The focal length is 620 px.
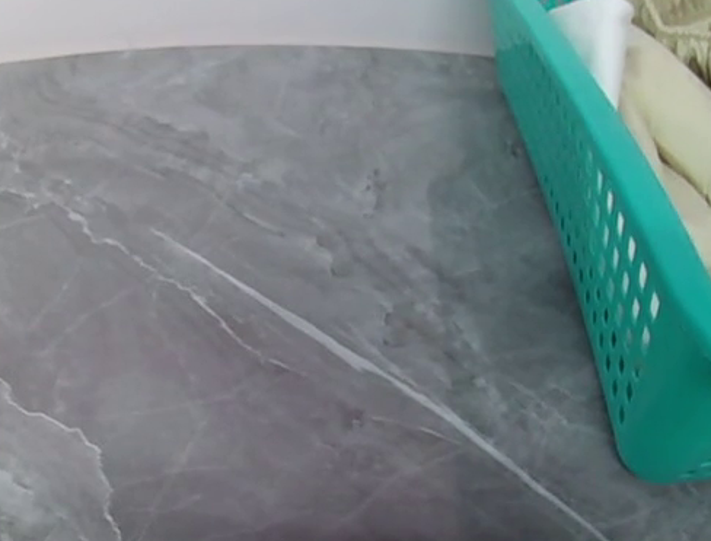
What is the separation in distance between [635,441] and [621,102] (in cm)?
12.8

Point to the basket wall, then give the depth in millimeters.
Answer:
(611, 271), 188 millimeters

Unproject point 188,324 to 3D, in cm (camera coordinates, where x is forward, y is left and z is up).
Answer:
(23.1, 6.4, -2.0)

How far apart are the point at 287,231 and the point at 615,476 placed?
0.556 feet

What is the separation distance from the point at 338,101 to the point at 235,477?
0.781 ft

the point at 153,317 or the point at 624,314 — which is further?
the point at 153,317

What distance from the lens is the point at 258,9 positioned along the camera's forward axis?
0.402 meters

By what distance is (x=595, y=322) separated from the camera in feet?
0.710

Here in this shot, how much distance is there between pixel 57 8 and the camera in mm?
393

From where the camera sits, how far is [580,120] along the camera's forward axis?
0.512 ft

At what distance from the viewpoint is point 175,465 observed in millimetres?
188

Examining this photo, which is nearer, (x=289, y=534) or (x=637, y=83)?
(x=289, y=534)

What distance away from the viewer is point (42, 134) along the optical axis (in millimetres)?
329

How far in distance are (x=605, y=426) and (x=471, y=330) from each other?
64mm

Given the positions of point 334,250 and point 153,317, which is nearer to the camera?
point 153,317

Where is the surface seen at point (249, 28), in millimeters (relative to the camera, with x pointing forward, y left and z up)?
(412, 73, 174)

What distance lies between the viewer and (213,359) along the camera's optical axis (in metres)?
0.220

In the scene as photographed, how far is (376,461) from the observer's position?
19.4 cm
